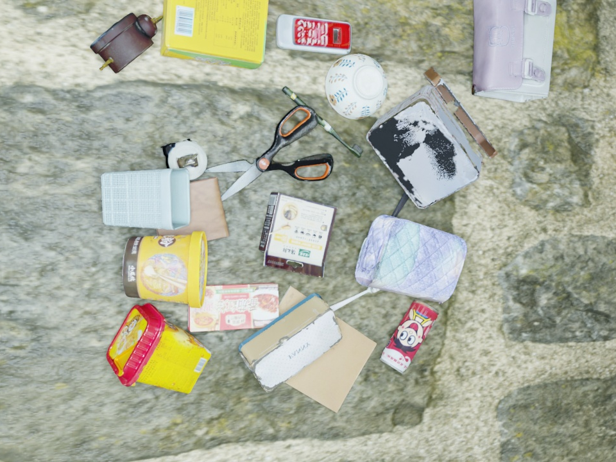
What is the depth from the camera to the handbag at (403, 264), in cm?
107.0
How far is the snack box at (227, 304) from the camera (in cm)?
99.1
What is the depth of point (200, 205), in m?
0.948
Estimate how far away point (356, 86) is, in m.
0.994
